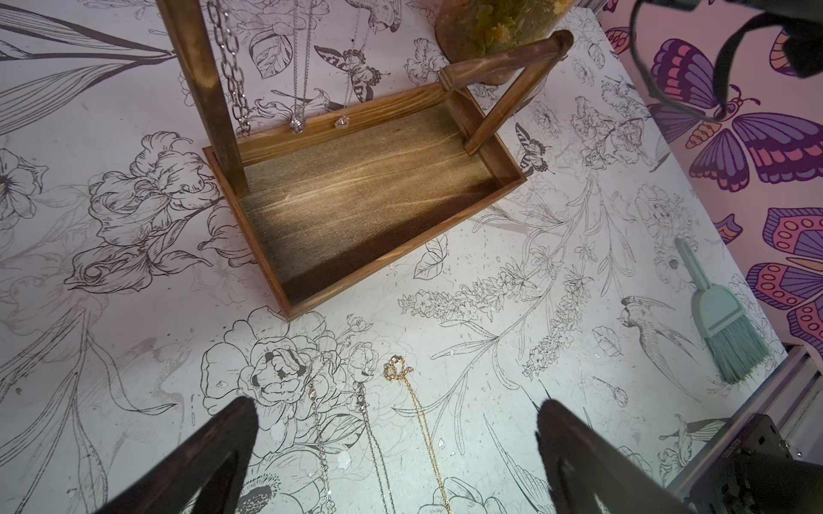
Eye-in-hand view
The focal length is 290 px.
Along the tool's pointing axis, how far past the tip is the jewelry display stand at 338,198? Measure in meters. 0.226 meters
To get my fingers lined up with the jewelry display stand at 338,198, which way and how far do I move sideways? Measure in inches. Left: 2.4 inches
